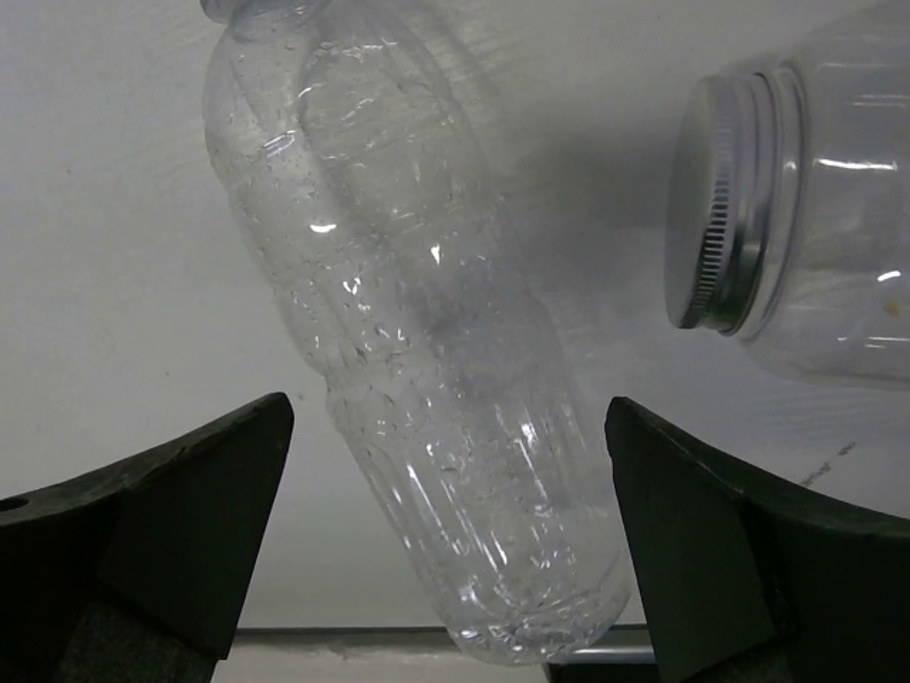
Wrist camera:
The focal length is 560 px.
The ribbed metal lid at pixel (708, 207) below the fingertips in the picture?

No.

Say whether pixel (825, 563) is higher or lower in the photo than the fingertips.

Lower.

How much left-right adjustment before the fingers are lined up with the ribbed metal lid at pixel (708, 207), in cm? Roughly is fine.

5 cm right.

